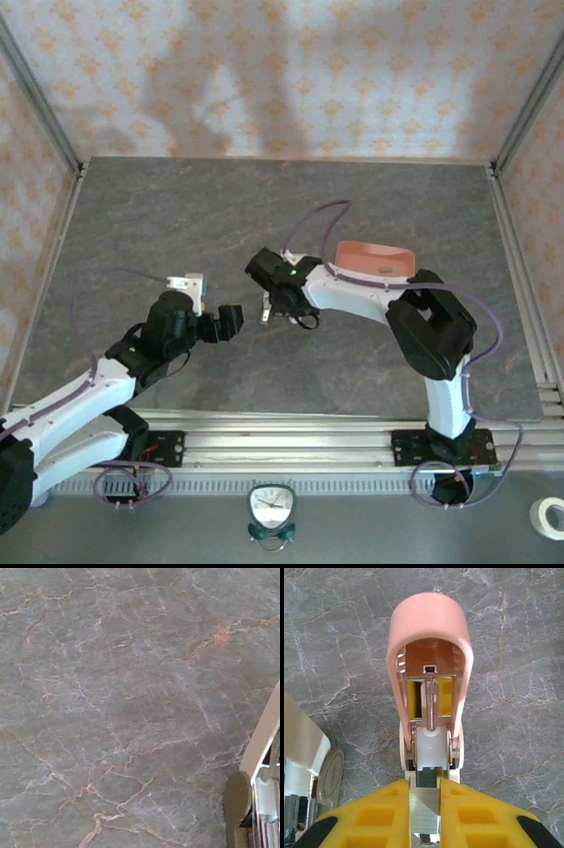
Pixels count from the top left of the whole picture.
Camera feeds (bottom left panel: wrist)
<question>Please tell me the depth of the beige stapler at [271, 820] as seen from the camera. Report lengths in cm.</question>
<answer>about 19.9 cm</answer>
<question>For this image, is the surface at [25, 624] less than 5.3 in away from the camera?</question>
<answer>nope</answer>
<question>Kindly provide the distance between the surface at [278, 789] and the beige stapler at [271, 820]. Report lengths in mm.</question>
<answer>about 17 mm</answer>
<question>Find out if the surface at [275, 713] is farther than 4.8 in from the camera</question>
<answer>yep</answer>
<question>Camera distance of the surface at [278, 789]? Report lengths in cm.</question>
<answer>about 20.5 cm</answer>
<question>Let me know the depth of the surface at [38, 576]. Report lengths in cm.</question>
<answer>about 26.3 cm</answer>
